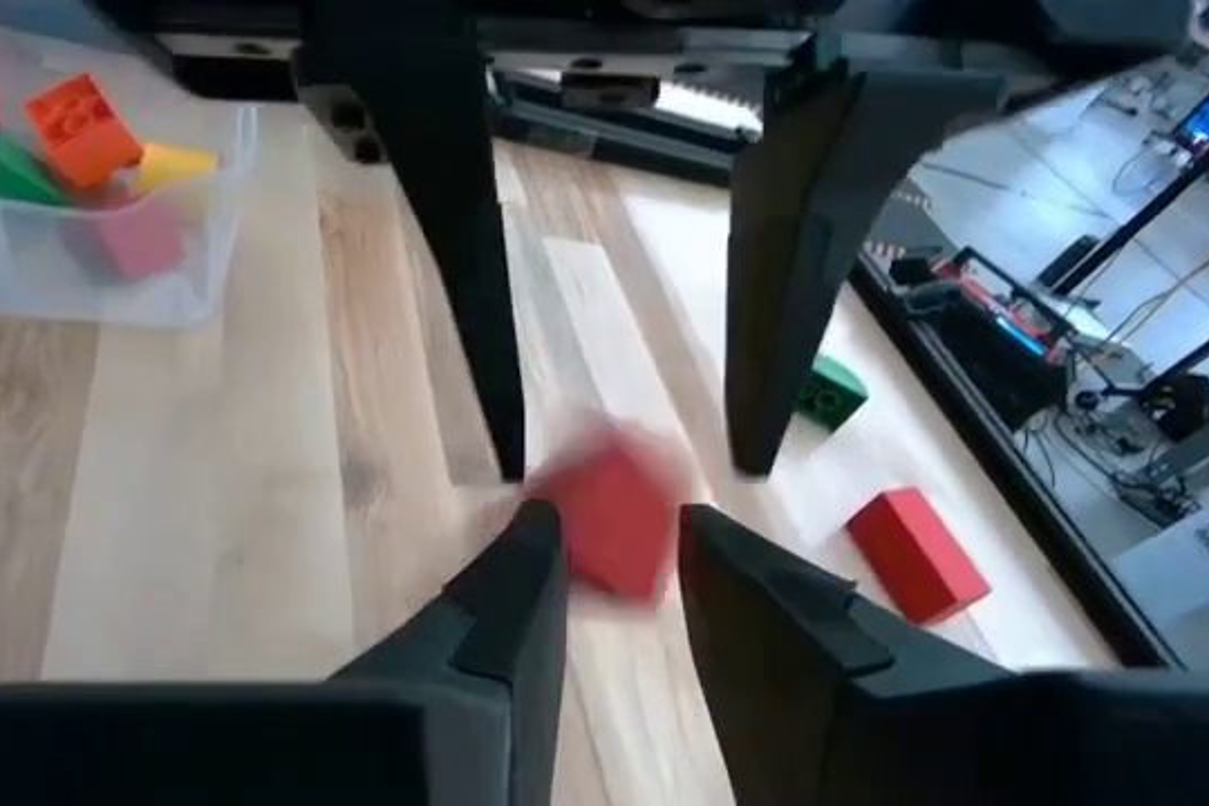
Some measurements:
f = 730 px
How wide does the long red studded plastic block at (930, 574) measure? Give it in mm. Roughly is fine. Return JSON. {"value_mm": 40}
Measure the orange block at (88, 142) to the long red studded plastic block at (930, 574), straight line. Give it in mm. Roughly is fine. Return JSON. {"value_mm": 420}
